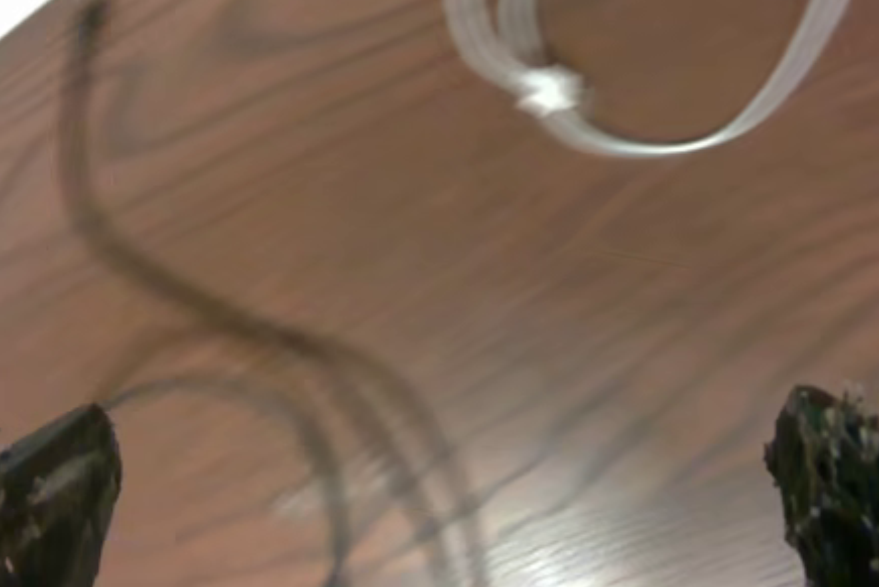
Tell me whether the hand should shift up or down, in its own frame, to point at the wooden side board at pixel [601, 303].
down

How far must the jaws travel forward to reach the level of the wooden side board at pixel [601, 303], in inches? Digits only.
6.4

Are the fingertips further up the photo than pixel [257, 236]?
no

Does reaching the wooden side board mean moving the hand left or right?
right

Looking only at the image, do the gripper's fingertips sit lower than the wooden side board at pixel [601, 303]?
yes

